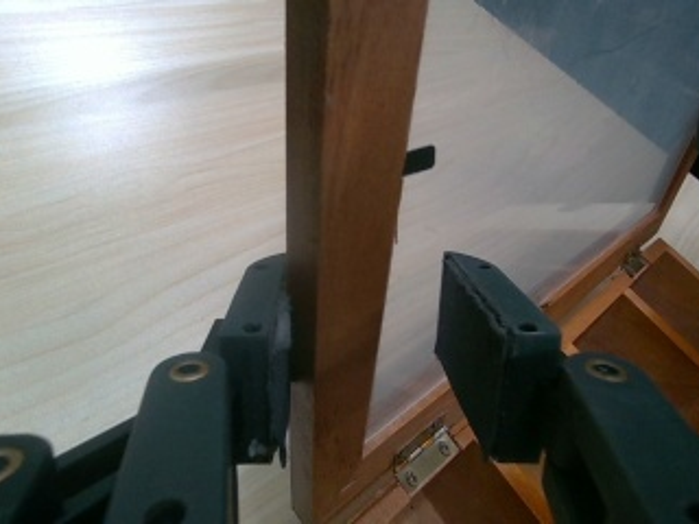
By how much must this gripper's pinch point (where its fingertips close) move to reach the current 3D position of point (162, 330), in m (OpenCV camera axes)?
(-0.081, 0.021, 0.081)

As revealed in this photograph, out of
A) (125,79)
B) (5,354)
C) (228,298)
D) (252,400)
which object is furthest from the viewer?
(125,79)

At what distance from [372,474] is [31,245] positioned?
0.170 m

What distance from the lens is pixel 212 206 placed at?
243 mm

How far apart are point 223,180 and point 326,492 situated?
18.8 centimetres

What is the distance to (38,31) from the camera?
273mm

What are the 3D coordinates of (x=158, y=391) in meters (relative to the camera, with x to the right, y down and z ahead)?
(-0.025, 0.017, 0.060)

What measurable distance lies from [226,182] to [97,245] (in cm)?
7.7

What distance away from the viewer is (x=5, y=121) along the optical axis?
8.92 inches

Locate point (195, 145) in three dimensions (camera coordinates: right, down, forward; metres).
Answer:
(-0.088, -0.067, 0.265)

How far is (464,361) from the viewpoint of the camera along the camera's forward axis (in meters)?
0.087

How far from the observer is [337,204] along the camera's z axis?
0.213ft

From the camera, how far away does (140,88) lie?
276 mm

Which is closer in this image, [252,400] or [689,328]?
[252,400]

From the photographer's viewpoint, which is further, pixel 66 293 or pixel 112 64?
pixel 112 64

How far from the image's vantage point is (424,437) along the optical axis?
0.488 feet

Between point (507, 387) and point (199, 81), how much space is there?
290mm

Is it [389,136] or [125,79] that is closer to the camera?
[389,136]

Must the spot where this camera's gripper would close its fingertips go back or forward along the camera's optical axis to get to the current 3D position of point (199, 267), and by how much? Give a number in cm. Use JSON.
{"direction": "forward", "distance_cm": 10.6}

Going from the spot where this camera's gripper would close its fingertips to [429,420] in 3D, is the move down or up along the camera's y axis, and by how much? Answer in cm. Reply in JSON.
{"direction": "down", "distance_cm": 4.2}

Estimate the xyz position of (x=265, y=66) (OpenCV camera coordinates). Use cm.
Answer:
(-6.1, -14.0, 33.6)

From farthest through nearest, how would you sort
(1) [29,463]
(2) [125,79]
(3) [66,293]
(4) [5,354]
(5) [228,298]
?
(2) [125,79] → (5) [228,298] → (3) [66,293] → (4) [5,354] → (1) [29,463]

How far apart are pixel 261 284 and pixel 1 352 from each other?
0.142 m

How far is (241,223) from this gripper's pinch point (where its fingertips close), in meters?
0.145

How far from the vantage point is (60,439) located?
158 millimetres

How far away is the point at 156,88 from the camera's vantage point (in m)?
0.281

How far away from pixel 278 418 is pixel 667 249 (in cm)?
27.4
